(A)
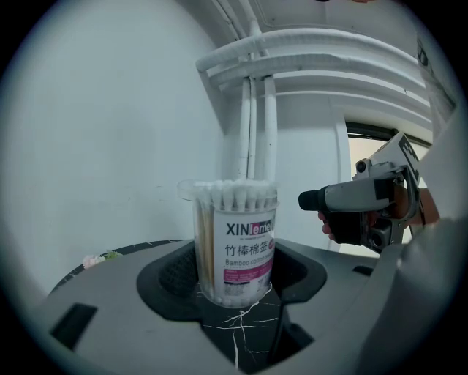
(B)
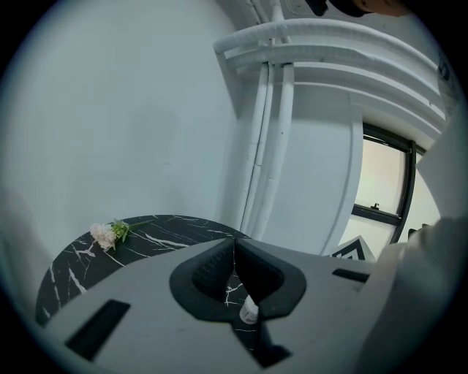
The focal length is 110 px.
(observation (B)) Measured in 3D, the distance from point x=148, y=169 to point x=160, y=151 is 11.3 cm.
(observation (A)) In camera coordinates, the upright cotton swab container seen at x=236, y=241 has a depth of 5.7 cm.
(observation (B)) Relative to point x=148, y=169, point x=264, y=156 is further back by 27.2 cm.
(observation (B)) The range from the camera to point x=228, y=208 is 113.3 cm.
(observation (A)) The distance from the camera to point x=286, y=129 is 87.7 cm.
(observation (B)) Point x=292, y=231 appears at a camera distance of 87.4 cm.
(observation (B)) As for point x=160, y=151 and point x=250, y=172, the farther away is point x=250, y=172.
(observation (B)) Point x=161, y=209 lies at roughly 60.5 cm from the camera.
